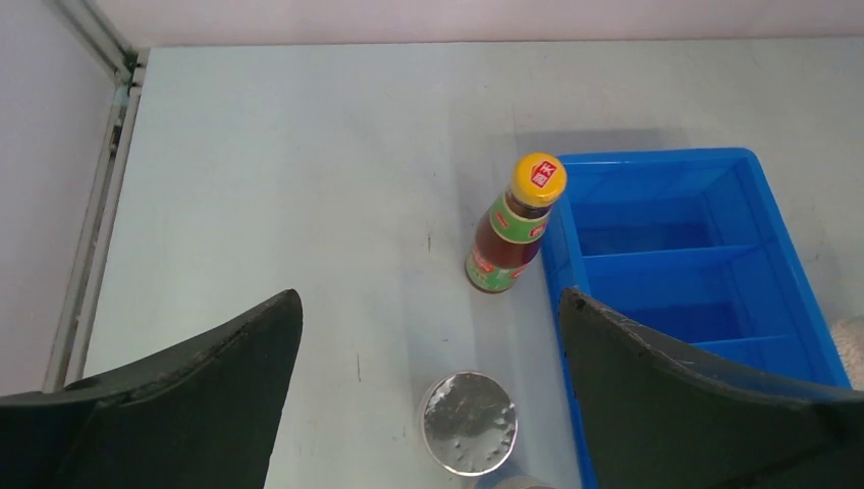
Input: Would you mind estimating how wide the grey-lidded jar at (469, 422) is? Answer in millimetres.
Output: 57 mm or so.
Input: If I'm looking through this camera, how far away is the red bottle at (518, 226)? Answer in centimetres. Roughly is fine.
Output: 30 cm from the camera.
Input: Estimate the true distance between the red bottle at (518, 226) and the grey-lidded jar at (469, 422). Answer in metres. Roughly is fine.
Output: Looks like 0.13 m.
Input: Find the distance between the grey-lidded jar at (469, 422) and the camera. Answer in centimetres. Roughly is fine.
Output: That's 25 cm.
